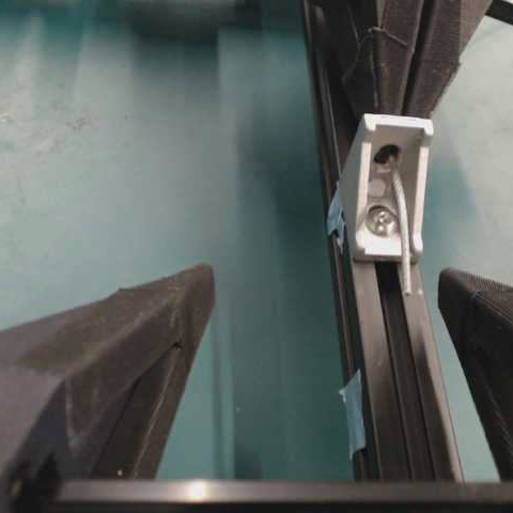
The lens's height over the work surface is 17.7 centimetres.
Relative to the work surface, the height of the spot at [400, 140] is 5.7 centimetres.
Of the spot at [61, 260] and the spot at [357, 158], the spot at [61, 260] is lower.
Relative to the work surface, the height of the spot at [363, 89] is 5.7 centimetres.
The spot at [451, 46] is 7.2 centimetres above the work surface.
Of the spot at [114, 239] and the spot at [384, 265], the spot at [114, 239] is lower.
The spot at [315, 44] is 2.7 centimetres above the work surface.
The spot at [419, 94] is 6.4 centimetres above the work surface.
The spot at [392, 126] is 6.2 centimetres above the work surface.
